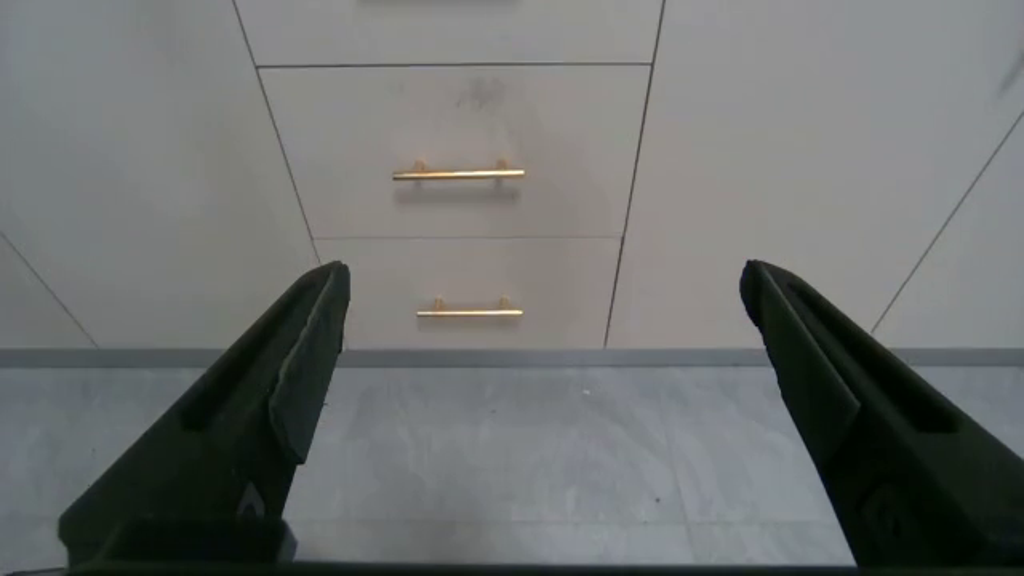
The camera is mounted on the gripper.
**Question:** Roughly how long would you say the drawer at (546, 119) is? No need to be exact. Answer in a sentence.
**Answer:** I'd put the drawer at (546, 119) at 42 cm.

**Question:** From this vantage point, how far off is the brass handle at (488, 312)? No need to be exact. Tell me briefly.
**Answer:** 81 cm or so.

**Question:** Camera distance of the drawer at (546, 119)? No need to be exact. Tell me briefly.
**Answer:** Approximately 59 cm.

